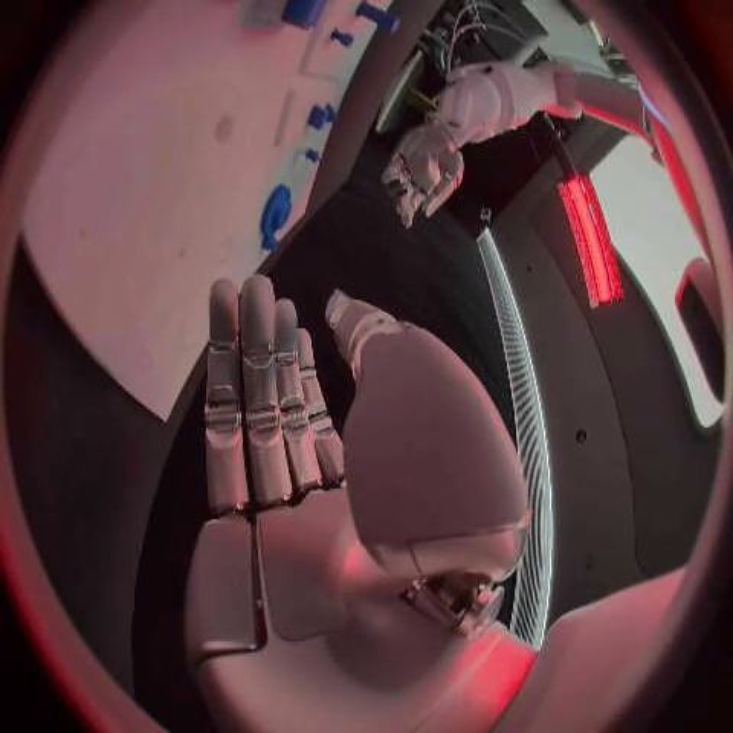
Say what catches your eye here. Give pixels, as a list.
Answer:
- board [138,200]

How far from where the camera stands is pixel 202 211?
113 mm

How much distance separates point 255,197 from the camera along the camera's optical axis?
180mm

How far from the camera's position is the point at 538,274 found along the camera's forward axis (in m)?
1.63

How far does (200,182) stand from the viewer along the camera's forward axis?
0.314ft

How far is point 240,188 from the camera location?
14.6cm

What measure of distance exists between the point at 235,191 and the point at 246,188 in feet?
0.06

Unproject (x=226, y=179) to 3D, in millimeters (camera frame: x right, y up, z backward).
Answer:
(-112, 123, -121)

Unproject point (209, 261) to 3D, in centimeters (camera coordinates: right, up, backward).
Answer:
(-14.8, 8.1, -15.7)

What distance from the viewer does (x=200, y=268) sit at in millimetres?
147

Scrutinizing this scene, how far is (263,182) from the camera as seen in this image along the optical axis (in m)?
0.18

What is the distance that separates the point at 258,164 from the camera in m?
0.15
